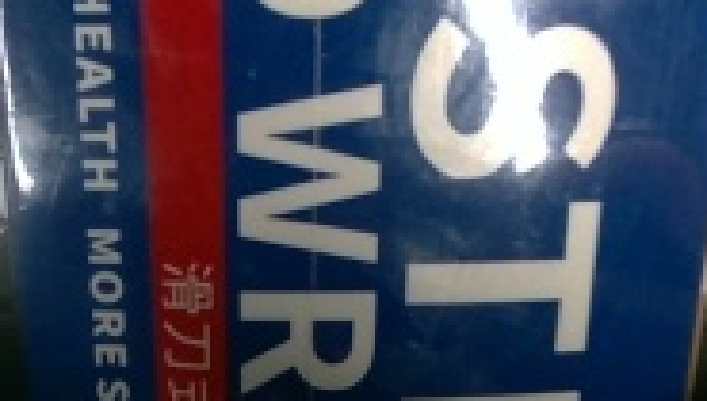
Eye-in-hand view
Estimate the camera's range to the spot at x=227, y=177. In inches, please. Maybe 2.5 in.
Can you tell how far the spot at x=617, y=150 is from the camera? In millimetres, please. It's 65 mm away.
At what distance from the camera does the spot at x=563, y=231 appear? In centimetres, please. Around 6.7 cm.
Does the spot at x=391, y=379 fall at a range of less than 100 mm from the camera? yes
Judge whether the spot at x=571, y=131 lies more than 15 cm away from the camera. no
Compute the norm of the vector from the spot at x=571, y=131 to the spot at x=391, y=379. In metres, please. That's roughly 0.024 m.
